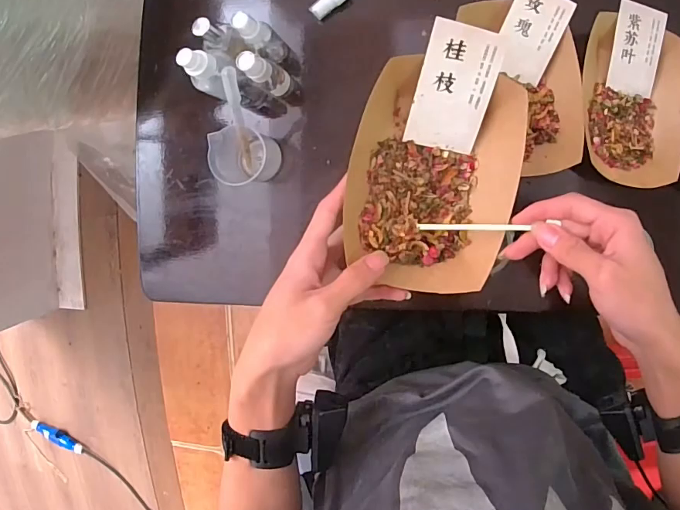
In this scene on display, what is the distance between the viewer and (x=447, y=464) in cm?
30.3

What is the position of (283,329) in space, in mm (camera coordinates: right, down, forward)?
(-38, 49, 311)

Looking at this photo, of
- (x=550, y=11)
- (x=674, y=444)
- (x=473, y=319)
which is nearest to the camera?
(x=674, y=444)

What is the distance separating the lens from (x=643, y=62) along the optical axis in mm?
375

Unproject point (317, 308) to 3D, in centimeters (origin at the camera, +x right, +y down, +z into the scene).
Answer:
(-1.5, 3.5, 30.9)

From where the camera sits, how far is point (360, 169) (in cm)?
33.6

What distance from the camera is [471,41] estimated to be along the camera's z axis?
0.969 ft

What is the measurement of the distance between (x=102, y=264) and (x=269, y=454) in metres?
1.009

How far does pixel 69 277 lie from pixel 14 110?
0.800 m

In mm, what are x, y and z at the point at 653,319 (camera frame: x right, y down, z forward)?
(201, 38, 254)

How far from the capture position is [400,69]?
32.0 cm

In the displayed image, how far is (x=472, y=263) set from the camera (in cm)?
35.0

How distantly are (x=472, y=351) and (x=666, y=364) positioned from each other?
0.212 meters

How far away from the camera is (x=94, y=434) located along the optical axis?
1.258 metres

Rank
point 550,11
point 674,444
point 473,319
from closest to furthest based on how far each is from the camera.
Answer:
point 674,444, point 550,11, point 473,319

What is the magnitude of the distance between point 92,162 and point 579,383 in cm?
116.0

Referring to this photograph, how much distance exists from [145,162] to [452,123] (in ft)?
1.083

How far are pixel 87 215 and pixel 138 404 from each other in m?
0.546

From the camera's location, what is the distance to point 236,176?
0.427 metres

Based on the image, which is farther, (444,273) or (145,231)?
(145,231)

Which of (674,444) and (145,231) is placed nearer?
(674,444)

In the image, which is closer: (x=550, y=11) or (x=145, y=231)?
(x=550, y=11)

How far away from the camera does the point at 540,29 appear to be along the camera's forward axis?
380mm
